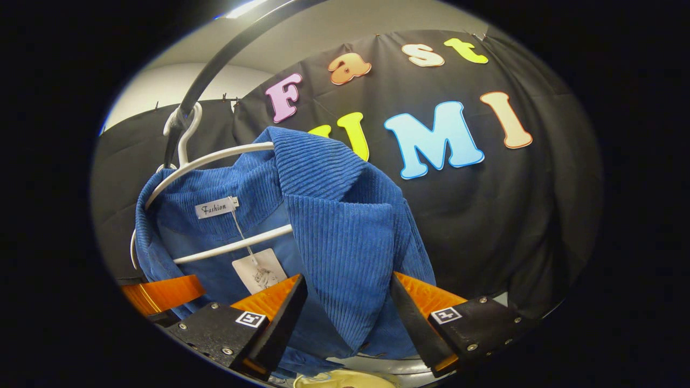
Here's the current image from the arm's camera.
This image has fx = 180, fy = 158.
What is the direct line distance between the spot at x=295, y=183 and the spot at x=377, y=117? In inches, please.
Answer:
27.7 in
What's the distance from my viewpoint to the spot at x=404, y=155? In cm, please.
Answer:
64.7 cm
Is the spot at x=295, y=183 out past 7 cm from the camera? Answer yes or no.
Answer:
yes
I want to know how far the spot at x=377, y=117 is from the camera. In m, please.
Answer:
0.675 m
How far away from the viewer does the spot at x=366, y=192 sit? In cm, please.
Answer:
14.0 cm
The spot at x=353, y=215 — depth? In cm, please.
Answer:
11.7 cm
